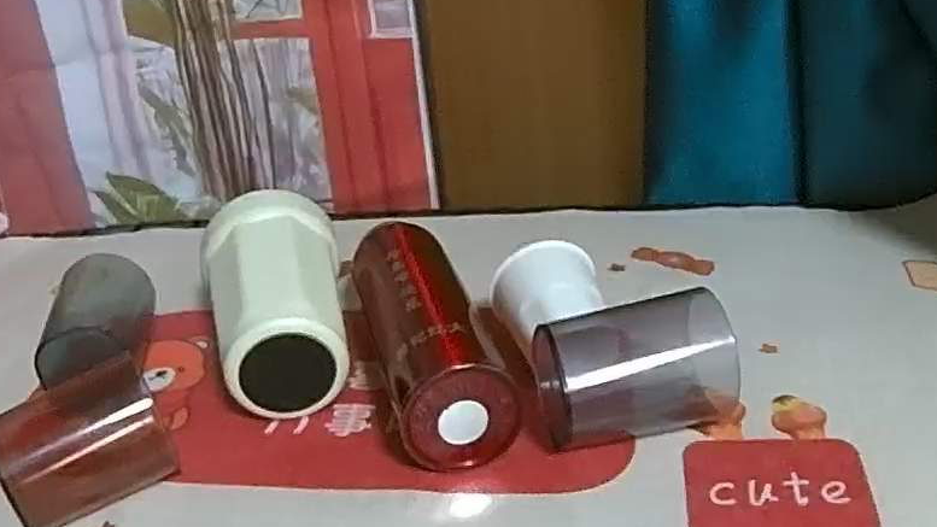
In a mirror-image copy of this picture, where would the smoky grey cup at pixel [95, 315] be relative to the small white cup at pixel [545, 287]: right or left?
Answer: right
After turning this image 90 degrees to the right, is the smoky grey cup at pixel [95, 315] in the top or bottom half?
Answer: top
